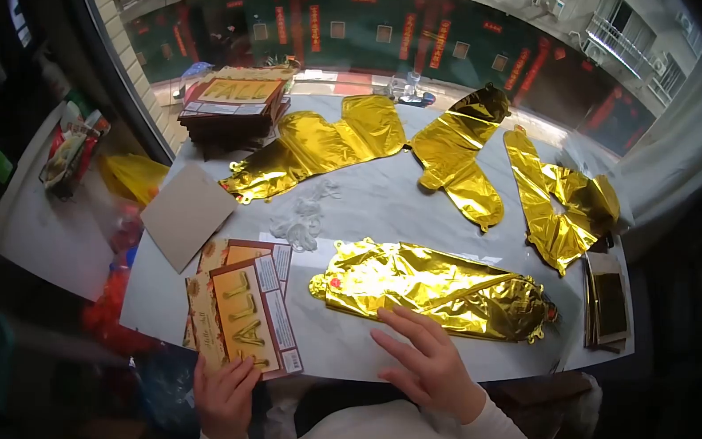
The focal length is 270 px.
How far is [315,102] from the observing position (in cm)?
60.6

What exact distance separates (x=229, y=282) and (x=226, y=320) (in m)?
0.063

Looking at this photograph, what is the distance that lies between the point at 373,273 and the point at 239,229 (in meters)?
0.236

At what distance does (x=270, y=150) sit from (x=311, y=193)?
14.3 centimetres

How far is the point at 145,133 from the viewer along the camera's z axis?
724 mm

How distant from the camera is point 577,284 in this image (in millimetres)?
429

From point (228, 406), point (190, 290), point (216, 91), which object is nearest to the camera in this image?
point (228, 406)

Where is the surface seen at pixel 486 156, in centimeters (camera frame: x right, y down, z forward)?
(30.5, -14.8, 55.7)

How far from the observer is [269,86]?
0.473 meters

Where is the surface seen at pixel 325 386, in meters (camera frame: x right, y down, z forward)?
(-0.049, 0.335, 0.476)

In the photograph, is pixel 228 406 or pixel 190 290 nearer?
pixel 228 406

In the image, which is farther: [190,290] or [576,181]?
[576,181]

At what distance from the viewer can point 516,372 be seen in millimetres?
344

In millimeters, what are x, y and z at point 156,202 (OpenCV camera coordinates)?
(-396, -46, 456)

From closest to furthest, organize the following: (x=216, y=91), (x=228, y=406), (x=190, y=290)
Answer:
(x=228, y=406) < (x=190, y=290) < (x=216, y=91)

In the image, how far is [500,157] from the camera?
56.4 cm

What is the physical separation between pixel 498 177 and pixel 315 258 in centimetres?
42.1

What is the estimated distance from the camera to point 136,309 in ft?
1.164

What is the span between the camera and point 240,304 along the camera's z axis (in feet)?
1.267

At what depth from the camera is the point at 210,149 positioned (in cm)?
51.4

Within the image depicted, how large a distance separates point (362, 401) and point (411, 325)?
262mm

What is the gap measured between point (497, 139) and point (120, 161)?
3.842ft

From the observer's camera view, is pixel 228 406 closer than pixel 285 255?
Yes
